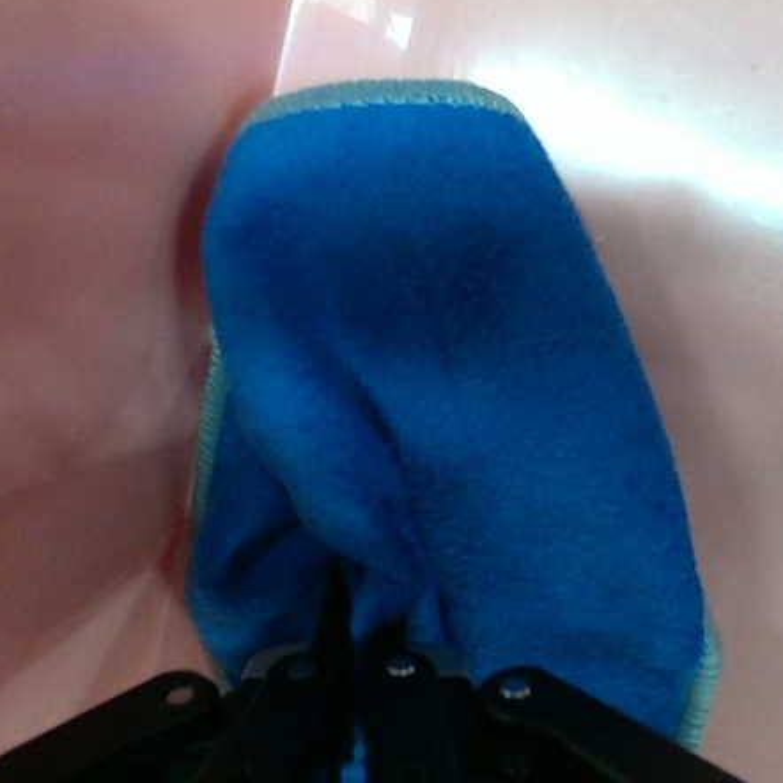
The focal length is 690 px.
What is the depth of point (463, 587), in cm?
13.5
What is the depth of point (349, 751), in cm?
11.8
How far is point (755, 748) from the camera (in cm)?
16.6
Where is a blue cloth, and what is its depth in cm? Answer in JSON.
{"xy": [447, 413], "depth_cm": 13.6}
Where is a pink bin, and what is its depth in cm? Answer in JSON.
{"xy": [766, 146], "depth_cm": 13.5}
